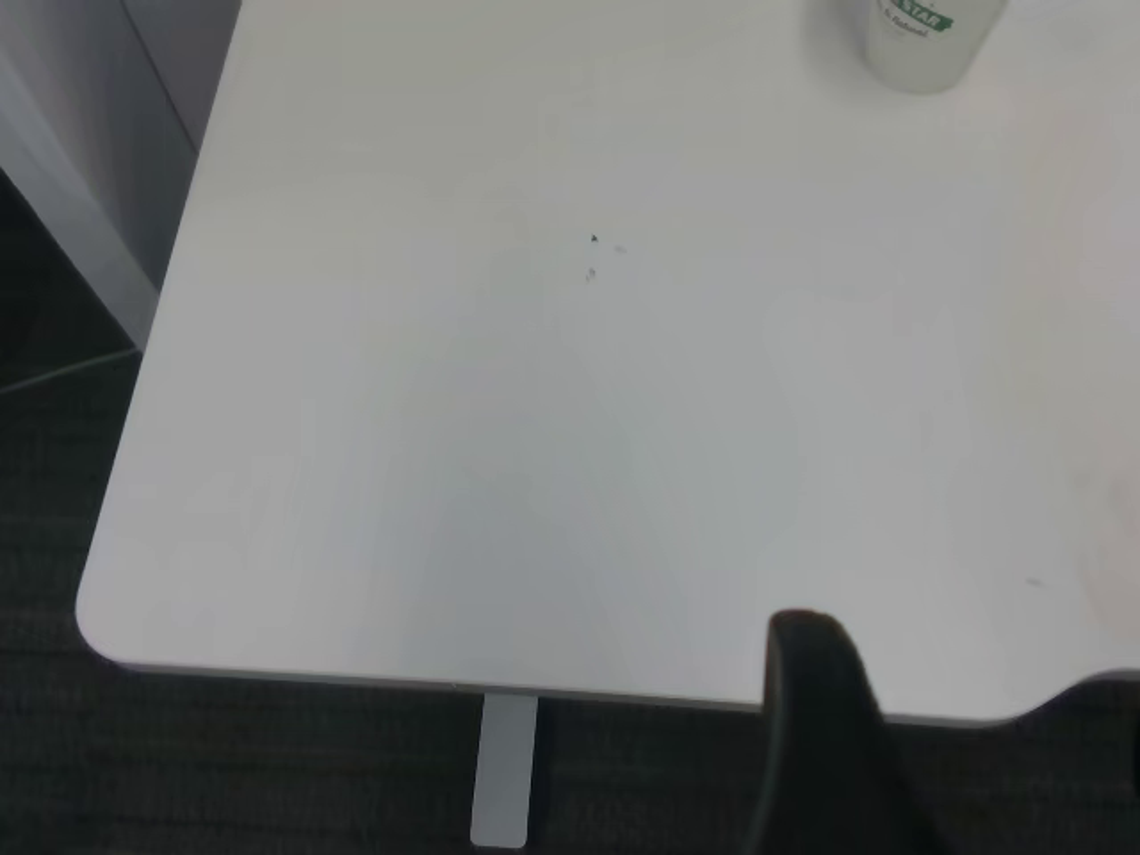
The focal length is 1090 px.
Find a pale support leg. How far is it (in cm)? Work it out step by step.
Position in the image: (501, 811)
Endpoints: (477, 769), (531, 773)
Apparent size = sqrt((531 - 477)**2 + (773 - 769)**2) = 54 px
Actual size ~ 6.5 cm
Depth = focal length * actual size / apparent size = 1090 * 6.5 / 54 = 131.2 cm
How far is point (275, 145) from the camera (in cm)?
61.1
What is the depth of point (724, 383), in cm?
53.6
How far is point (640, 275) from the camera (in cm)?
56.5
